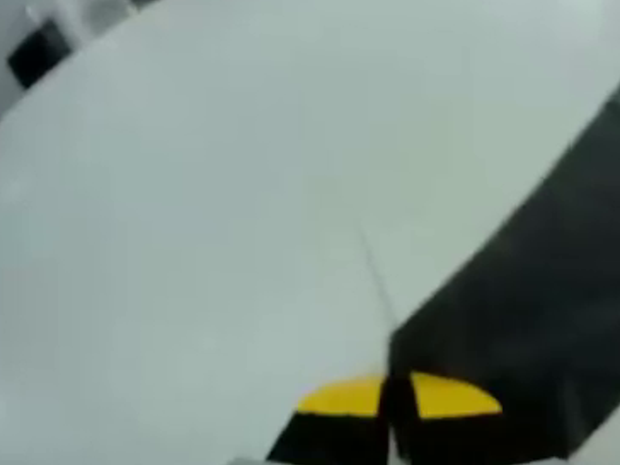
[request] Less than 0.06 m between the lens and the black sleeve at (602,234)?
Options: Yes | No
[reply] No
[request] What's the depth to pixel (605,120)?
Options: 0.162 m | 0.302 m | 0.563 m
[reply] 0.162 m
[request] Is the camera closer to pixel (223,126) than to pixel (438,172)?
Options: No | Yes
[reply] No
